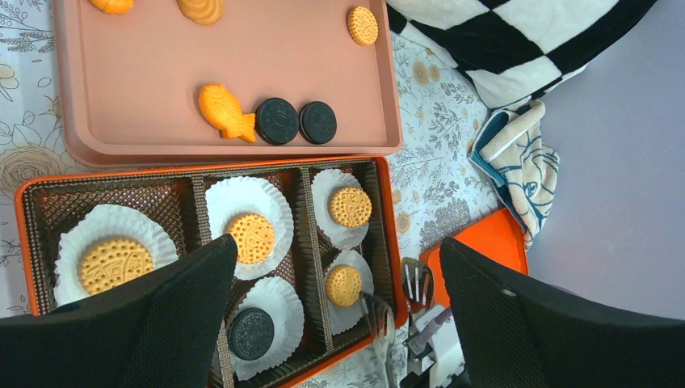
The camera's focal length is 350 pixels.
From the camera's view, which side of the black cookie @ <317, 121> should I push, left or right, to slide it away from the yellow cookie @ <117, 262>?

Left

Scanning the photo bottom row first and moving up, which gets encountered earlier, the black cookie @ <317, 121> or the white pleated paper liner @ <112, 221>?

The white pleated paper liner

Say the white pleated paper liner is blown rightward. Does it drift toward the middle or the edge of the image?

The middle

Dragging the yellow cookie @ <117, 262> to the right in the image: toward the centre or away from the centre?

Toward the centre

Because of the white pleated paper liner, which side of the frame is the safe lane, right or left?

Right

